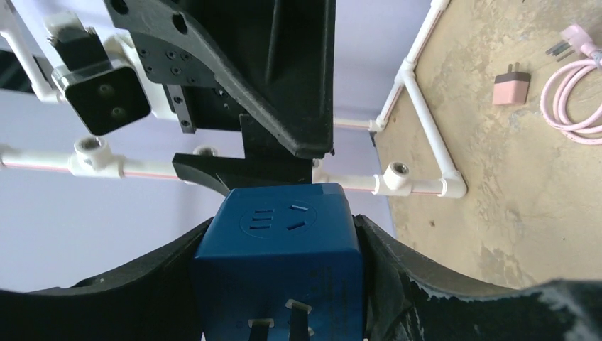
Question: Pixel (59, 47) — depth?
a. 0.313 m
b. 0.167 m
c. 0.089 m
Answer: b

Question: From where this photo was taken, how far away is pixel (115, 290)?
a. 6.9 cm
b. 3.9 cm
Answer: a

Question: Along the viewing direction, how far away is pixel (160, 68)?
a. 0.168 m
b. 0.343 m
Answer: a

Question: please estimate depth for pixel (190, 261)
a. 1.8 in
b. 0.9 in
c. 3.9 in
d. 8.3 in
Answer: c

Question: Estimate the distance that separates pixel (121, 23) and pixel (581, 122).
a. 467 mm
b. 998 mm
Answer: a

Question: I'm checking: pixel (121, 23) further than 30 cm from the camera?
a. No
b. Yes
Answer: a

